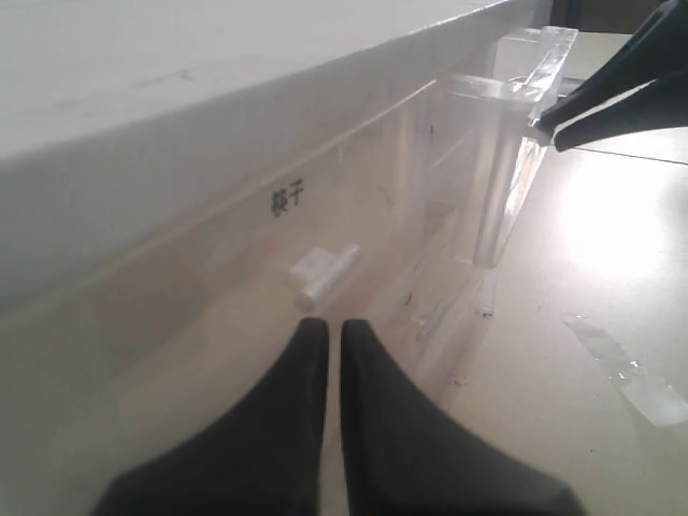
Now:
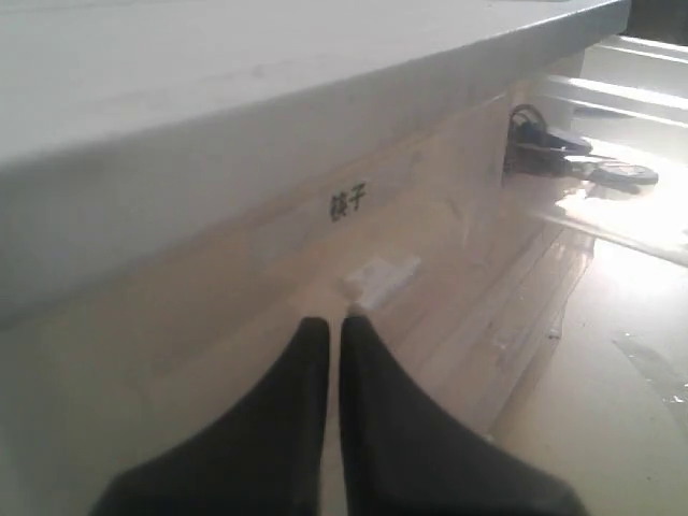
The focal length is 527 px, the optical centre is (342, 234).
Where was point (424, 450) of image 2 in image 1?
on the gripper
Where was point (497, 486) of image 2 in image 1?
on the gripper
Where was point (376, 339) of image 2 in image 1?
on the gripper
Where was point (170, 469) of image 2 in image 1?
on the gripper
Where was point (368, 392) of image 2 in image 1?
on the gripper
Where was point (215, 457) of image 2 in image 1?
on the gripper
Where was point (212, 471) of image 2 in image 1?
on the gripper
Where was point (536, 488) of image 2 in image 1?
on the gripper
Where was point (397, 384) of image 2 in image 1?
on the gripper
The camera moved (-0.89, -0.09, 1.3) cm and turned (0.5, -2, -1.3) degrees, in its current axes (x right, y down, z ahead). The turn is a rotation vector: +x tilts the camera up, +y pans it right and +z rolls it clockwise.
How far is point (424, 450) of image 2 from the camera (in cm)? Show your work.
In image 1: it moves with the camera, so can't triangulate
Estimated depth ≈ 6.2 cm
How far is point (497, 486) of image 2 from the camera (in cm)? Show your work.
In image 1: it moves with the camera, so can't triangulate
Estimated depth ≈ 5.2 cm
